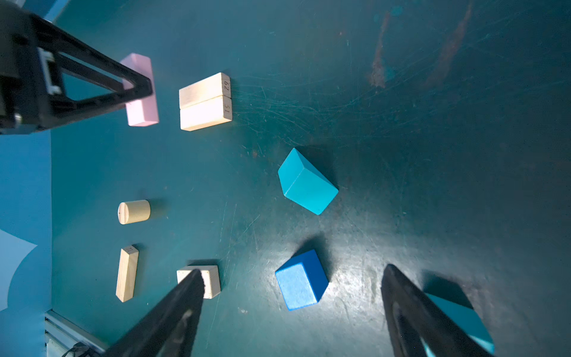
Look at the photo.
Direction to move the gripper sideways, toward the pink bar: left.
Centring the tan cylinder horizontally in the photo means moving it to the right.
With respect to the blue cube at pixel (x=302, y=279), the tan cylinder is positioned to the left in the frame.
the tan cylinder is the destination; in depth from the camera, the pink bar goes farther
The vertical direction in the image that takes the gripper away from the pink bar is down.
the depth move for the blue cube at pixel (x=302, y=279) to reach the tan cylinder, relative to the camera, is farther
